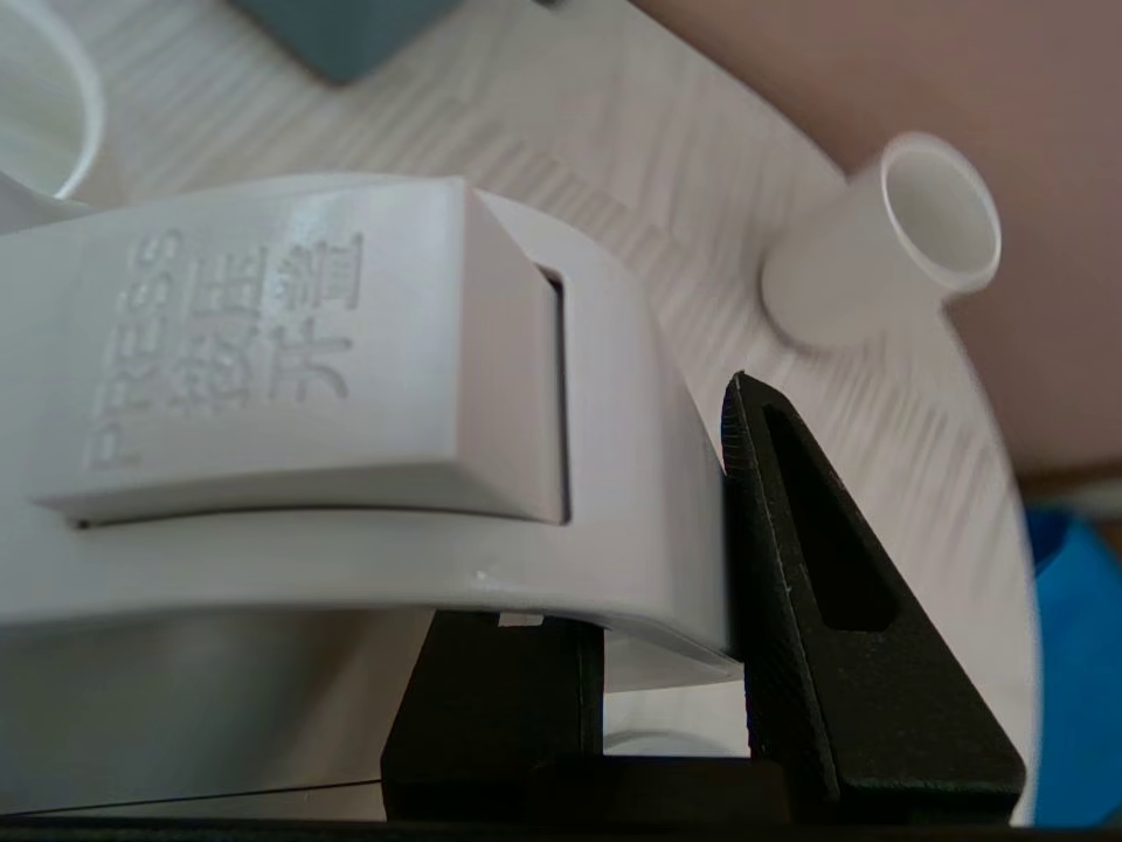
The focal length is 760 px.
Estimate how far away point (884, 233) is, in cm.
34.5
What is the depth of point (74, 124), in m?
0.224
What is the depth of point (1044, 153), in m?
0.454
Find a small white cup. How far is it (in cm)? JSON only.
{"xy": [892, 253], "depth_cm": 34.8}
